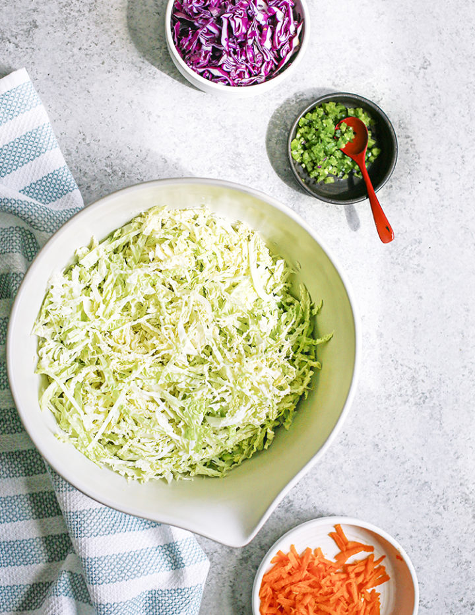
How long is the red spoon, as best you can tell? (in mm) Roughly is fine.
Answer:
About 115 mm
Does the black ceramic bowl at (375, 169) have a width larger than 200 mm?
Answer:
No
Is the large white bowl at (289, 447) more than 200 mm in width?
Answer:
Yes
